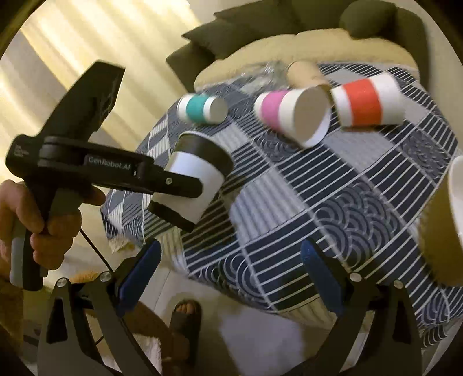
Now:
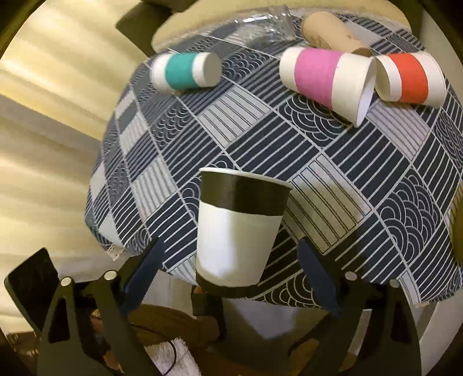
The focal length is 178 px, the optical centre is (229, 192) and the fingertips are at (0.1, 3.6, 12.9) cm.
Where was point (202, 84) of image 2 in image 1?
[208, 119]
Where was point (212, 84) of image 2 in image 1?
[218, 121]
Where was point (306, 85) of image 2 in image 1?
[268, 119]
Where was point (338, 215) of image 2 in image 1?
[274, 212]
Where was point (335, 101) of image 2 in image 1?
[283, 127]
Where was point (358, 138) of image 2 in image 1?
[309, 157]
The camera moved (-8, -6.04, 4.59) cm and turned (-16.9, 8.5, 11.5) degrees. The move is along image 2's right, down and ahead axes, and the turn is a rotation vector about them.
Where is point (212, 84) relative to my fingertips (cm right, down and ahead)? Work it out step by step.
In image 1: (218, 121)
Lens distortion: noticeable, but triangulation still works here
Without the rotation = (218, 121) rotated by (16.9, -8.5, -11.5) degrees = (163, 54)
Shift in x = 163 - 212 = -49 px
Pixels from centre = 163 - 229 = -66 px
Depth = (focal length * move right - pixels from centre * move ahead) / shift = (178 * (-8) - (-66) * 4.59) / (-49) = (-1424 - (-302.94)) / (-49) = -1121.06 / (-49) = 22.9 cm
Right of the camera: about -2.5 cm
Down from the camera: about -16.1 cm
From the fingertips = (right, down, depth) - fingertips = (-2.5, -16.1, 22.9) - (0.1, 3.6, 12.9) = (-2.6, -19.7, 10.0) cm
Would closing now pinch that exact spot? no
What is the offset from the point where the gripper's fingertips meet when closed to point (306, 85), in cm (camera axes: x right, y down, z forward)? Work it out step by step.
In image 1: (268, 119)
Lens distortion: too large to triangulate
Estimated depth: about 13.7 cm
Right of the camera: about 7.4 cm
Down from the camera: about -10.3 cm
From the fingertips = (right, down, depth) - fingertips = (7.4, -10.3, 13.7) - (0.1, 3.6, 12.9) = (7.3, -13.9, 0.8) cm
Would closing now pinch that exact spot? no
